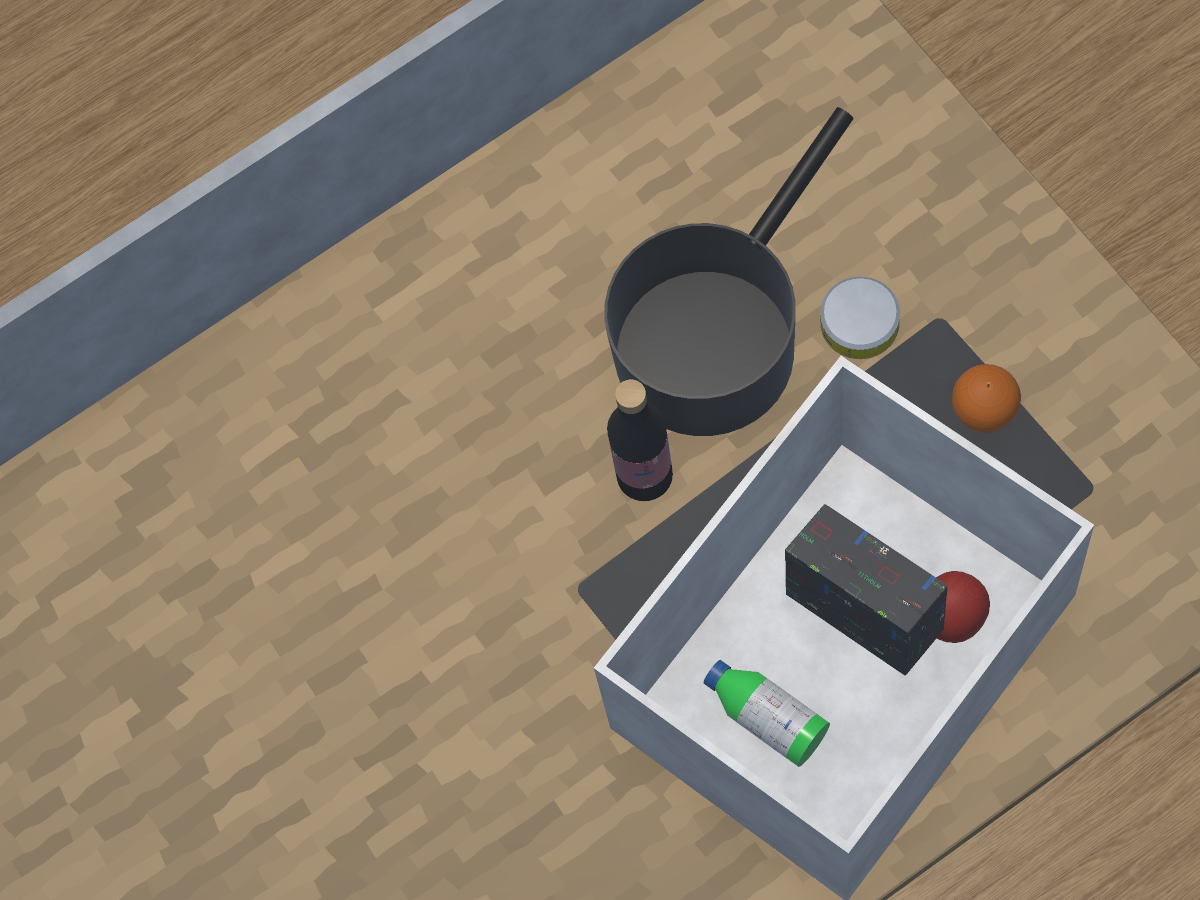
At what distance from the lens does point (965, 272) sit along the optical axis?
119.50 inches

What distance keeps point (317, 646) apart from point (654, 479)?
0.395m

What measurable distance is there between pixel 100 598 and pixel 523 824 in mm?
520

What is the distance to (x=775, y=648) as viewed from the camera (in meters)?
2.896

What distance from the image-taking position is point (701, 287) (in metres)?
3.048

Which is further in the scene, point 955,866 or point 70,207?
point 70,207

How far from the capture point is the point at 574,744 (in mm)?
2881

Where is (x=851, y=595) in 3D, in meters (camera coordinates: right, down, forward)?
(0.245, 0.142, 2.726)

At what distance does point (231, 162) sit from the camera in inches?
112.53

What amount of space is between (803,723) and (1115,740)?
0.900m

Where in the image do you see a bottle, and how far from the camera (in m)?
(639, 444), 2.829 m

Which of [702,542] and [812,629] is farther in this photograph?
[812,629]

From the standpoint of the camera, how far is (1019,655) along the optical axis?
280.0 cm

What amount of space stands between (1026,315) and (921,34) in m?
1.049

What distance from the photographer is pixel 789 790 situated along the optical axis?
9.324 ft

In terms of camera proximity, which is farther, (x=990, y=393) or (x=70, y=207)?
(x=70, y=207)

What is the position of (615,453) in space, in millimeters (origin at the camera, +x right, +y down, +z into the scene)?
(16, 4, 2866)

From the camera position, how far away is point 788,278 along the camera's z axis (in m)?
2.923
